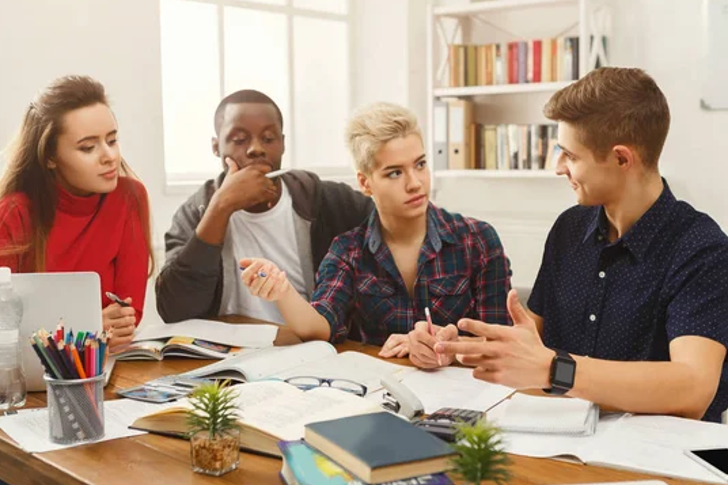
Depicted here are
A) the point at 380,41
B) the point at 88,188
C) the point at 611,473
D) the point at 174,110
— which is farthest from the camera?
the point at 380,41

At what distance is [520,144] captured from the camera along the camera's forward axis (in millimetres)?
3923

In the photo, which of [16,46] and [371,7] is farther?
[371,7]

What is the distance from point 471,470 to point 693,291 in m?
0.80

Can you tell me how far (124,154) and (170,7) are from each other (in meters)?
0.72

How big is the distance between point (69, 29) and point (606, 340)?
231cm

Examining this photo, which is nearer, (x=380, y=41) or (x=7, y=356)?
(x=7, y=356)

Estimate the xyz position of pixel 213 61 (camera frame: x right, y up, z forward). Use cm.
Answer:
(-65, 78, 380)

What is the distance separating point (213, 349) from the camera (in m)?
1.85

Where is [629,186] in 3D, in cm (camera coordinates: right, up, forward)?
(52, 11, 172)

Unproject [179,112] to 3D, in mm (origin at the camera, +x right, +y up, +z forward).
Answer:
(-781, 553, 3722)

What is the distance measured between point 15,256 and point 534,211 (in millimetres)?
2713

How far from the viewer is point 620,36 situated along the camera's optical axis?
12.6ft

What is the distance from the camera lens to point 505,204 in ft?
13.9

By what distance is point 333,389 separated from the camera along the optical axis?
1.40 m

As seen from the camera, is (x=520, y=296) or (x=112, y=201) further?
(x=520, y=296)

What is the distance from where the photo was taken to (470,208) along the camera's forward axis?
4330 millimetres

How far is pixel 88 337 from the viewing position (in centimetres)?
130

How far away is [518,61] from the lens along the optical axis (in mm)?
3922

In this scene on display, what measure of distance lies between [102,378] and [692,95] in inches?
121

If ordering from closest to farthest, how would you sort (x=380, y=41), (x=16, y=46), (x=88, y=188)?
(x=88, y=188) → (x=16, y=46) → (x=380, y=41)

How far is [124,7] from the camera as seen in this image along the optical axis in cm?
333

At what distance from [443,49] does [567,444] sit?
329cm
